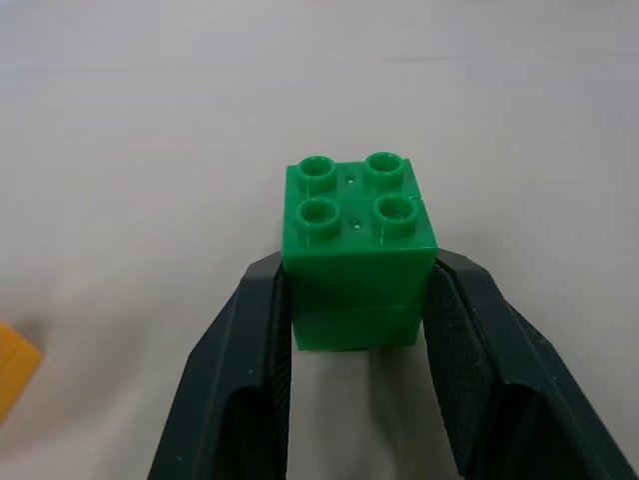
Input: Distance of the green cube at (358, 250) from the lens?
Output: About 7.9cm.
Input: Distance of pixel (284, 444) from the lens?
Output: About 6.8cm.
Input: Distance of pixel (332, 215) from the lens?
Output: About 8.4cm.
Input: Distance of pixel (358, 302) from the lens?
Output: About 9.0cm.
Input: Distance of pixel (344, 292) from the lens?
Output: About 8.7cm.
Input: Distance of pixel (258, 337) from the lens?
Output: About 6.3cm.
